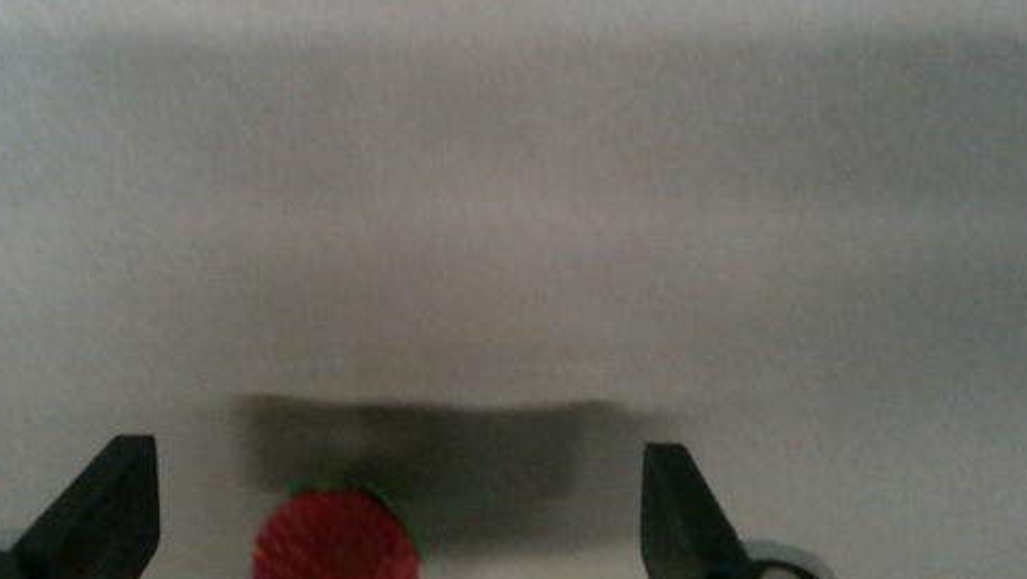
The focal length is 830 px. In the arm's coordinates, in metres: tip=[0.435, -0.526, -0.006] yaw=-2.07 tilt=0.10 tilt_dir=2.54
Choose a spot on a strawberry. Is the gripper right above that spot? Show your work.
Strawberry: pixel (334, 556)
Where the gripper would land: (402, 483)
Gap right in the picture ≈ -0.012 m
Gap up in the picture ≈ -0.005 m
Picture right, in the arm's axes = (cos(yaw), sin(yaw)) = (cos(-2.07), sin(-2.07)) = (-0.479, -0.878)
Picture up, in the arm's axes = (-sin(yaw), cos(yaw)) = (0.878, -0.479)
Move = gap right * picture right + gap up * picture up = -0.012 * (-0.479, -0.878) + (-0.005) * (0.878, -0.479) = (0.001, 0.013) m
New position = tip + move = (0.435, -0.526) + (0.001, 0.013) = (0.436, -0.513) m
Distance to move = sqrt(0.001^2 + 0.013^2) = 0.013 m
Lined up (within 0.02 m)? 0.013 < 0.02, so yes
